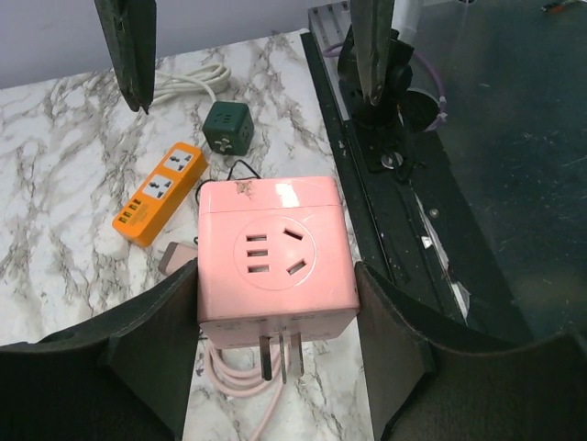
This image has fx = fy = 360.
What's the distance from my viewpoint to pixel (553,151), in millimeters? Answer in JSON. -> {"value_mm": 496}
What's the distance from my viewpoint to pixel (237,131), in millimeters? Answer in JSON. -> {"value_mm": 512}
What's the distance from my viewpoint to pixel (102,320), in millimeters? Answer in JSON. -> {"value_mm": 87}
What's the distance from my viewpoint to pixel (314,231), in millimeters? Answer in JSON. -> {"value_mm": 139}
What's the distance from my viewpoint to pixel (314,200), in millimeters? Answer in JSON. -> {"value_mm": 146}
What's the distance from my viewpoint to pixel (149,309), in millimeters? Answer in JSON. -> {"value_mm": 95}
